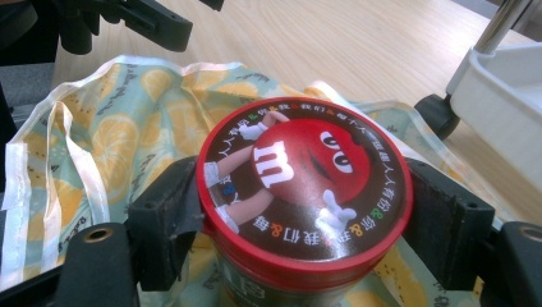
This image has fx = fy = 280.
Tell me how wide the red printed lid @ (306, 188) is. Report lengths in centimetres. 5.8
